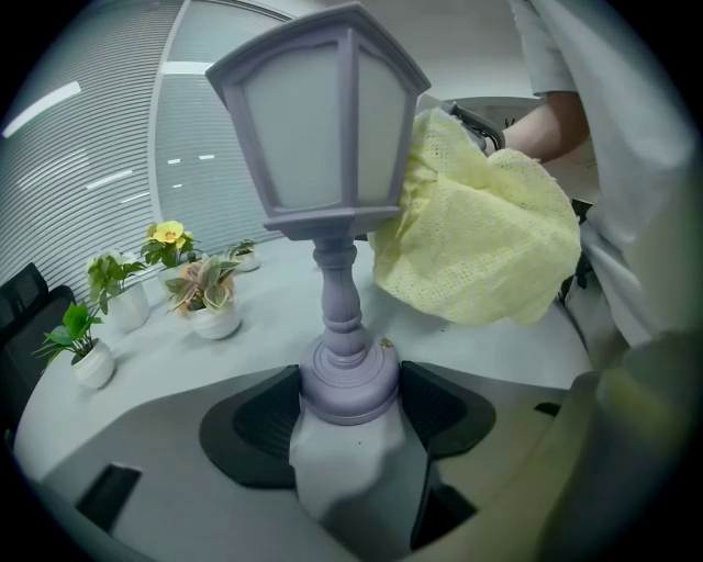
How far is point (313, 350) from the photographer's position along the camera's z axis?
104 millimetres

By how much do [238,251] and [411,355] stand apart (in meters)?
0.39

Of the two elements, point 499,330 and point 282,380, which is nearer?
point 282,380

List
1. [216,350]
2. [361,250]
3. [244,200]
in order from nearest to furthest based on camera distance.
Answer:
[216,350]
[361,250]
[244,200]

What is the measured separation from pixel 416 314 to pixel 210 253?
840mm

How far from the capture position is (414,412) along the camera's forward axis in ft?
0.24

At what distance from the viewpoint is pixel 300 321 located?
0.18 meters

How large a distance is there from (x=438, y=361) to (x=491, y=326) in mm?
85

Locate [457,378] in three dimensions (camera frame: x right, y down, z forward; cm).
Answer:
(4.9, 4.4, 6.3)

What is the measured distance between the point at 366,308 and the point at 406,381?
0.11 metres

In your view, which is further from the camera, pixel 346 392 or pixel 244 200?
pixel 244 200

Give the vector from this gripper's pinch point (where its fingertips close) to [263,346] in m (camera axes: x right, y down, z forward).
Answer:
(-0.094, 0.009, 0.033)

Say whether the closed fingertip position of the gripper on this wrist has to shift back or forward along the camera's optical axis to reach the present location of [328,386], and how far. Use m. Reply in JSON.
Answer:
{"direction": "back", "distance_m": 0.026}

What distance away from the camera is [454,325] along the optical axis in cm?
15.3

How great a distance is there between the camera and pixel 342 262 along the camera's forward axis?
6.7cm

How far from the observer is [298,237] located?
0.186 ft

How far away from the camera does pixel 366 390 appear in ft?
0.27

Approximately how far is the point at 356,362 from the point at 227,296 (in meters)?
0.13

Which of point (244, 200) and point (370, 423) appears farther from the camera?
point (244, 200)

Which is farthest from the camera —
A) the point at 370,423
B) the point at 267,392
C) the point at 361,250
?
the point at 361,250

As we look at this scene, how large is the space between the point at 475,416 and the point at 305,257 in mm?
440

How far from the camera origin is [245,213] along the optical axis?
68.6 centimetres

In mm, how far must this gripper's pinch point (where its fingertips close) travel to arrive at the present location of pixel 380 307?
91

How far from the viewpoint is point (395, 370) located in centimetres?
10.4

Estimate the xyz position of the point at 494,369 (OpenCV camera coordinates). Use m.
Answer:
(0.114, 0.070, 0.099)

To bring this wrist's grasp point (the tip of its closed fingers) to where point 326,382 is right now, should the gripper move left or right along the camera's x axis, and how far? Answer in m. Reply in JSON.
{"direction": "left", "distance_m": 0.022}

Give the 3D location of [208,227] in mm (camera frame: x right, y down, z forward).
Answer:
(-630, -239, 570)
